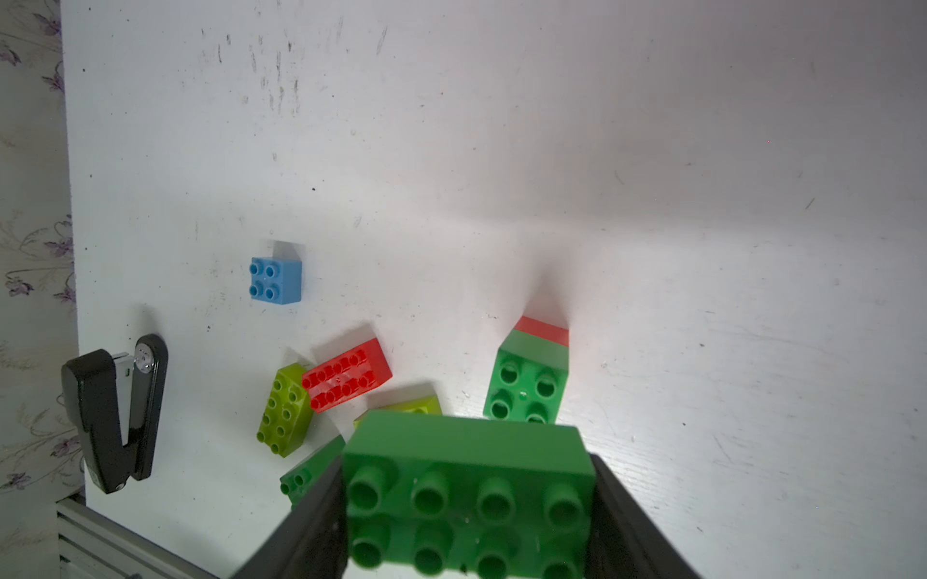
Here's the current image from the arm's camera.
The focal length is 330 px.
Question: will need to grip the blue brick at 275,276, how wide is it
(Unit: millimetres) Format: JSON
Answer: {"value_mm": 38}

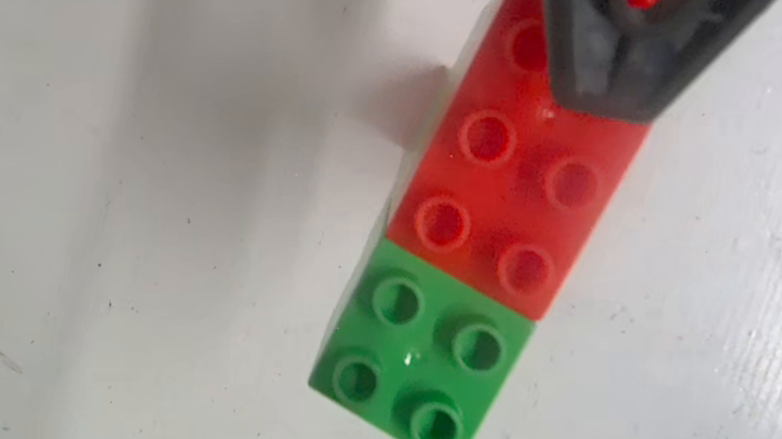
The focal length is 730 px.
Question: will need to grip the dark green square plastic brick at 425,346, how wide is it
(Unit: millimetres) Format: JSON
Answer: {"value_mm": 31}

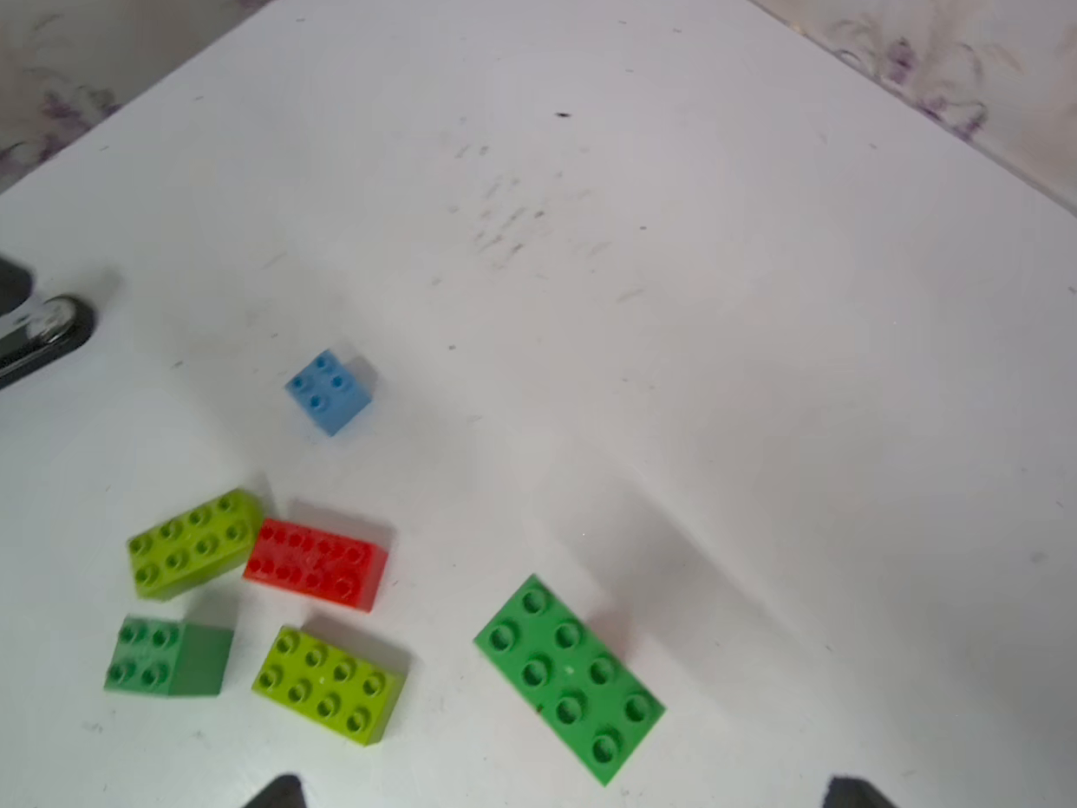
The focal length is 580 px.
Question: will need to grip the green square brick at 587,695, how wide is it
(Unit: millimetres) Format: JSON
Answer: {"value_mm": 32}

